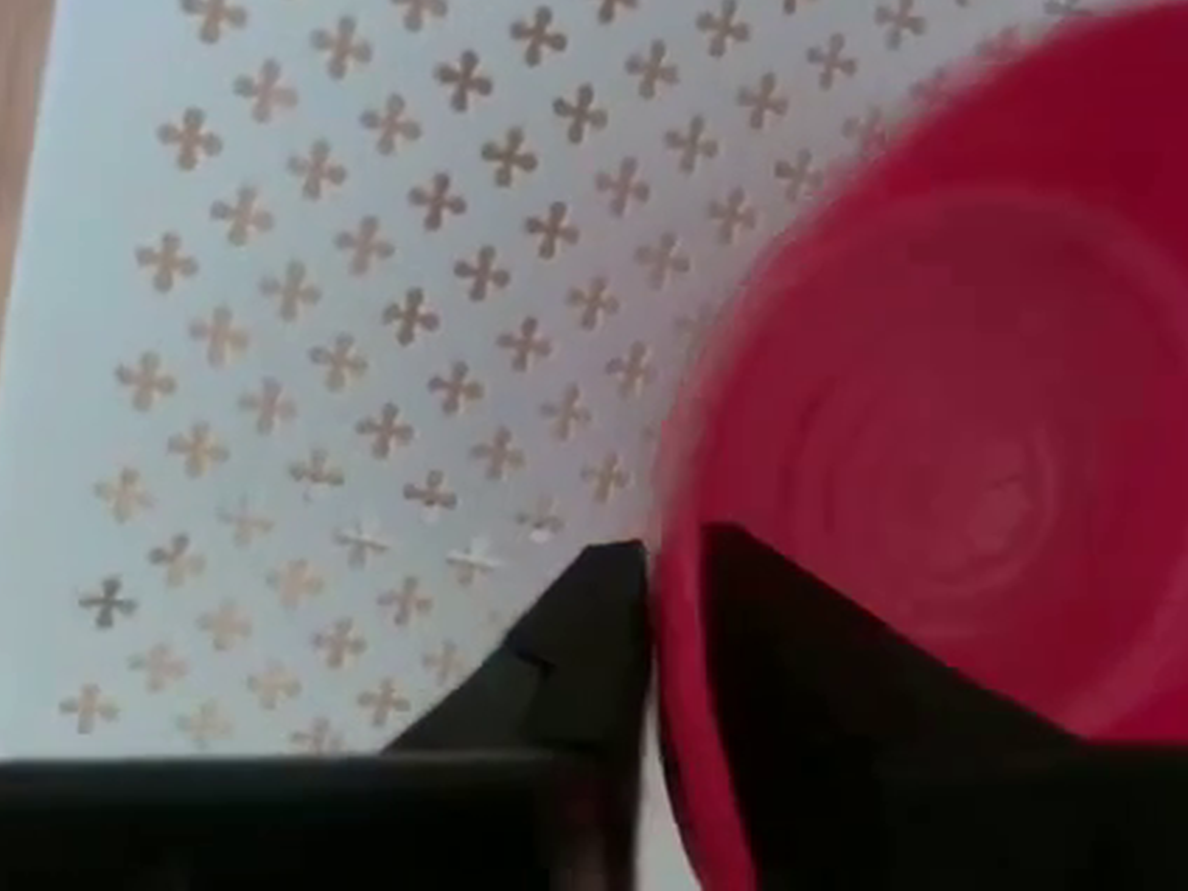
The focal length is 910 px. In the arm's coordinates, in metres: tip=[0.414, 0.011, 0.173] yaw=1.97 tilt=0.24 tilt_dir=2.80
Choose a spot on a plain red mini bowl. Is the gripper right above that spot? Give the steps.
Plain red mini bowl: at (1071, 410)
Spot straight below the gripper: (633, 515)
Error right in the picture ≈ 0.066 m
Error up in the picture ≈ 0.012 m
Picture right, in the arm's axes = (cos(yaw), sin(yaw)) = (cos(1.97), sin(1.97)) = (-0.389, 0.921)
Picture up, in the arm's axes = (-sin(yaw), cos(yaw)) = (-0.921, -0.389)
Move = error right · picture right + error up · picture up = 0.066 · (-0.389, 0.921) + 0.012 · (-0.921, -0.389) = (-0.037, 0.056) m
Target = tip + move = (0.414, 0.011) + (-0.037, 0.056) = (0.377, 0.067) m
Distance to move = √((-0.037)² + 0.056²) = 0.067 m
Lined up (within 0.02 m)? 0.067 ≥ 0.02, so no
